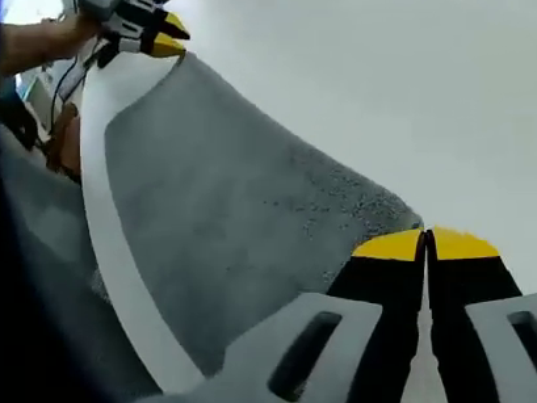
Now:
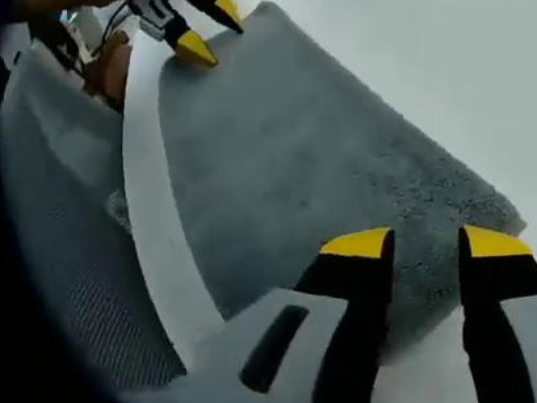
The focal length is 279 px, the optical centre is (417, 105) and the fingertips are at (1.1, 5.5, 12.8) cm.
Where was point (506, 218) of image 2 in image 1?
[395, 215]
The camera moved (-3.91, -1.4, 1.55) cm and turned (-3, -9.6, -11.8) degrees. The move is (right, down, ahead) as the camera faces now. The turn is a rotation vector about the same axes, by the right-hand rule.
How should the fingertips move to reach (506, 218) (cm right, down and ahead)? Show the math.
Same point in image 1: (395, 215)
Lens distortion: too large to triangulate
Depth ≈ 15.6 cm
Right of the camera ≈ 5.5 cm
Down from the camera ≈ 7.0 cm
From the fingertips = (right, down, depth) - fingertips = (5.5, 7.0, 15.6) - (1.1, 5.5, 12.8) = (4.4, 1.5, 2.8) cm
Between the fingers? no
